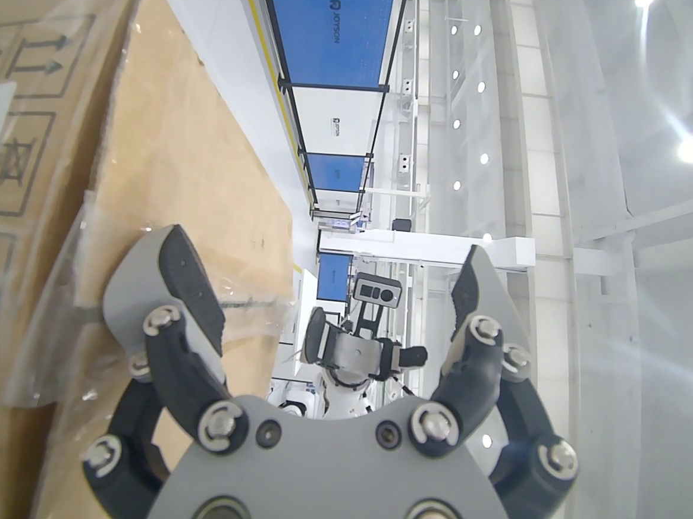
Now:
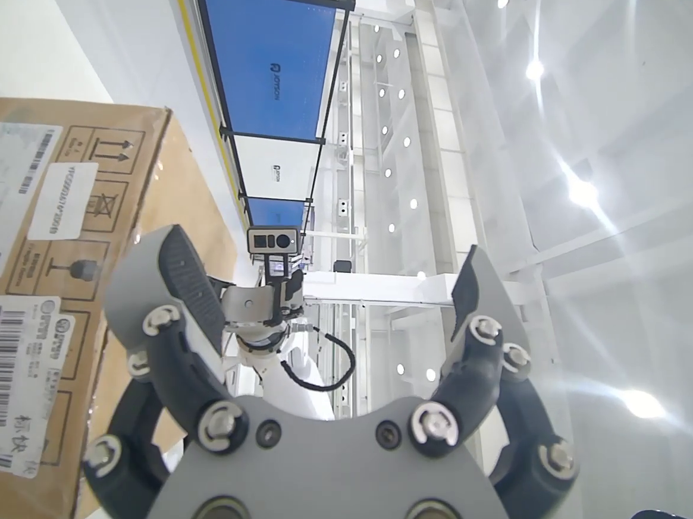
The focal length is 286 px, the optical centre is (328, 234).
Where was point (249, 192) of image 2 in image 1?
[308, 148]
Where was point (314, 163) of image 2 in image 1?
[376, 115]
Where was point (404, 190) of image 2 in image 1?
[475, 143]
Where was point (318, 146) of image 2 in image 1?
[381, 95]
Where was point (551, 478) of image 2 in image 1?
on the gripper
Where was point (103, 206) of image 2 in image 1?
[13, 163]
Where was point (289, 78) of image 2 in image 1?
[350, 16]
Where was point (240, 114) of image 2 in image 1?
[296, 63]
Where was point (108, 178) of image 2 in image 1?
[27, 109]
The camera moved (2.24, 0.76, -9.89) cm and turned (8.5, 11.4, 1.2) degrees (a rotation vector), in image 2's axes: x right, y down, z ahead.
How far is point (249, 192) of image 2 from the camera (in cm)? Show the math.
In image 1: (308, 148)
Lens distortion: small
With the camera's turn undone = (308, 148) rotated by (-8.5, -11.4, -1.2) degrees = (249, 192)
Shift in x = 249 − 249 = 0 px, too small to triangulate
Depth ≈ 456.8 cm
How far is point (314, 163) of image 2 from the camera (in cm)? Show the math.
In image 1: (376, 115)
Lens distortion: small
With the camera's turn undone = (376, 115) rotated by (-8.5, -11.4, -1.2) degrees = (316, 163)
Shift in x = 316 − 314 = 2 px, too small to triangulate
Depth ≈ 381.4 cm
